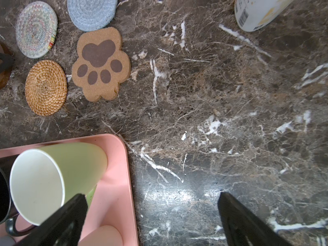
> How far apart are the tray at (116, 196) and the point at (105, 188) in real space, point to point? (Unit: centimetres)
2.4
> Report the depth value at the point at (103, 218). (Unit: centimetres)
24.5
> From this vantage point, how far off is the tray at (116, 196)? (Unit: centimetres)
24.1
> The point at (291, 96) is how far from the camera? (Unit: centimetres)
20.2
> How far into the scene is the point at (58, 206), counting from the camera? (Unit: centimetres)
17.1
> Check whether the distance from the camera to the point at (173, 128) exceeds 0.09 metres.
Yes
